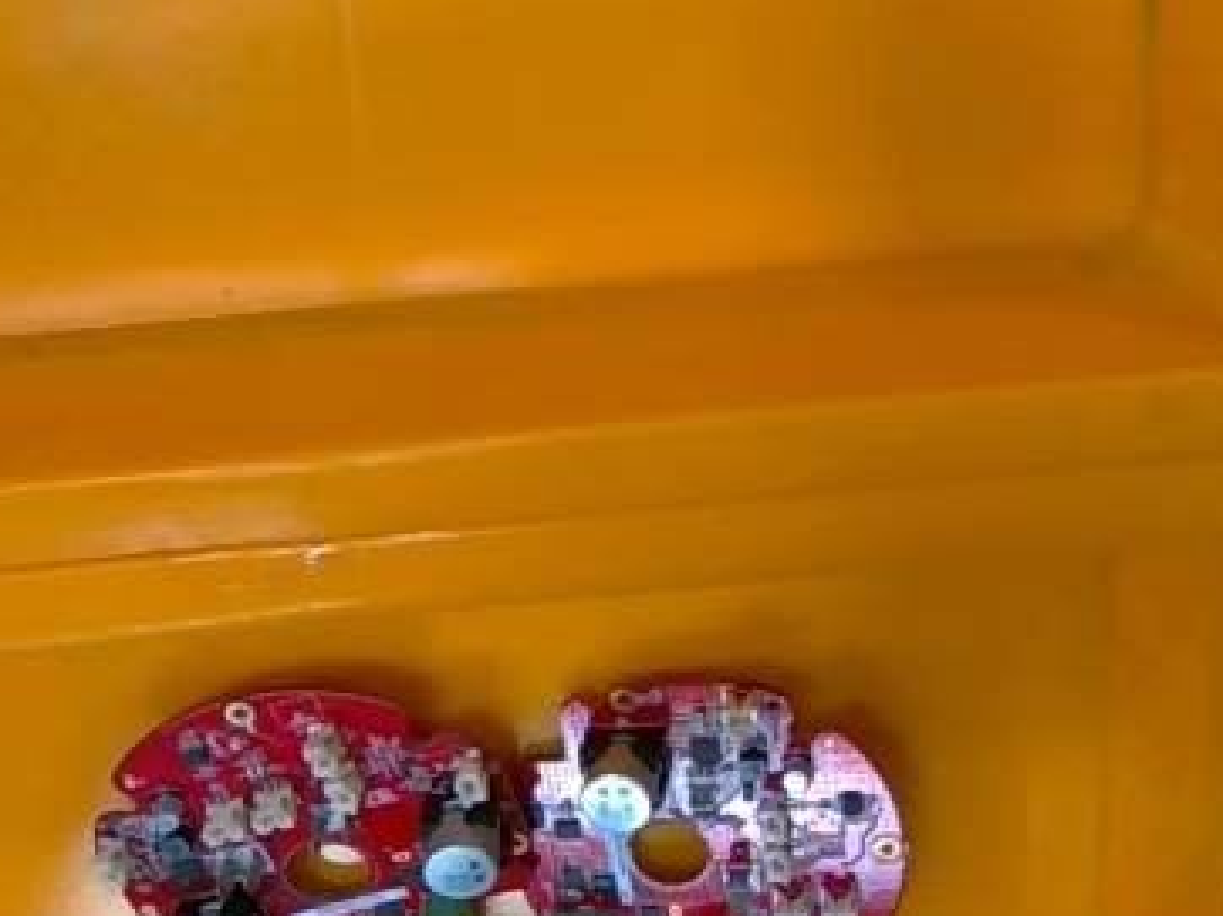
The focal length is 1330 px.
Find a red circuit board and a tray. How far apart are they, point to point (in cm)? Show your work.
Red circuit board: at (251, 796), depth ≈ 28.6 cm
Tray: at (1146, 718), depth ≈ 28.6 cm
Offset across the image ≈ 19.4 cm
Depth offset = 28.6 - 28.6 = 0.0 cm
Distance = √(offset across the image² + depth offset²) = √(19.4² + 0.0²) = 19.4 cm
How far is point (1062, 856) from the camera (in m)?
0.322
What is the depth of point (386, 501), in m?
0.211
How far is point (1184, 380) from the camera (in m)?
0.211
